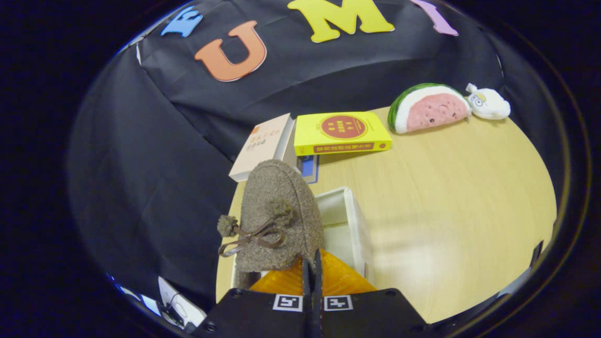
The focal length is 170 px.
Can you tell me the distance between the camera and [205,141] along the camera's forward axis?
87.1cm

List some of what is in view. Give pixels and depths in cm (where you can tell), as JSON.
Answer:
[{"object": "watermelon plush", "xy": [429, 108], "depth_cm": 34.0}, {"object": "white storage box", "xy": [356, 221]}, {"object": "small white plush toy", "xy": [489, 104]}, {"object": "round wooden table", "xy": [450, 205], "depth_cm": 24.1}, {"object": "brown fuzzy shoe", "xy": [277, 210]}, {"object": "beige book", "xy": [262, 147], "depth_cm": 52.3}]

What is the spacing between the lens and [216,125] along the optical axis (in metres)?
0.830

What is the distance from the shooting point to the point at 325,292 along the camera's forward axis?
0.071 metres

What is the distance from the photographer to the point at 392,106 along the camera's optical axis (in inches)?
17.02

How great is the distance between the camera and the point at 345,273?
0.300ft

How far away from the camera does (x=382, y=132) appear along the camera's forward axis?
0.433 m

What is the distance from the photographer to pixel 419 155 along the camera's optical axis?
0.373 metres

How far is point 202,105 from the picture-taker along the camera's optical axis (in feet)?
2.379

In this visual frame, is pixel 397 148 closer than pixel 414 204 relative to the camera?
No

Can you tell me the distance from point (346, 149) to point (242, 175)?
0.311m

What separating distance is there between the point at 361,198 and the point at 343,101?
0.527 m

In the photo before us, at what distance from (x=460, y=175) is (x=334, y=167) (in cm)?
35.4

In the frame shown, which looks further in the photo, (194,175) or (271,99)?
(194,175)

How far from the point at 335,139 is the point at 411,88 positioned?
30.9 cm

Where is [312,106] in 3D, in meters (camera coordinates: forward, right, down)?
(0.716, 0.046, -0.324)

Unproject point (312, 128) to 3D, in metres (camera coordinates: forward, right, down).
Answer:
(0.486, 0.034, -0.139)
